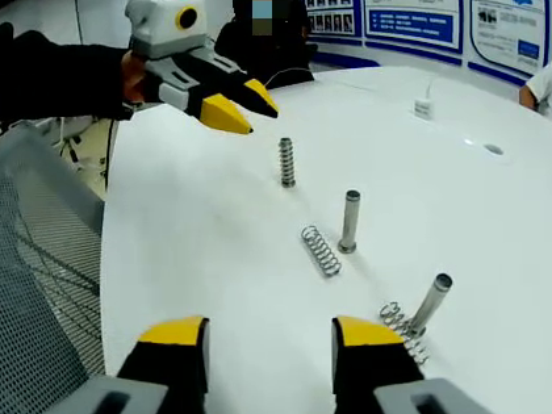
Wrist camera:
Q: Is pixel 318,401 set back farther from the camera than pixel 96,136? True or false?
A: false
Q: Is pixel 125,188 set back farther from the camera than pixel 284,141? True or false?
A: true
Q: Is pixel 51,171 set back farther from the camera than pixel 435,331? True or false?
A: true
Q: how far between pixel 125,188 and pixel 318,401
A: 349 mm
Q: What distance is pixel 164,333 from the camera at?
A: 89 mm
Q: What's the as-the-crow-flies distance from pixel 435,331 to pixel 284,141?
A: 234 mm
